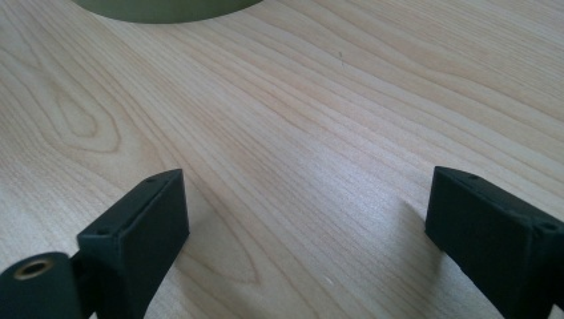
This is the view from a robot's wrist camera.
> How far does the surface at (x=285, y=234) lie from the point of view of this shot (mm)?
100
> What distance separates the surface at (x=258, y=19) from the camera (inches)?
6
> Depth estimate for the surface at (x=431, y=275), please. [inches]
4
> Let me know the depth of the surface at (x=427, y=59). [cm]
14
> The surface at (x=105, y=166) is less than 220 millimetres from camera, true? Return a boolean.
true
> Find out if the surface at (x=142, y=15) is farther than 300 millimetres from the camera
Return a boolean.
false
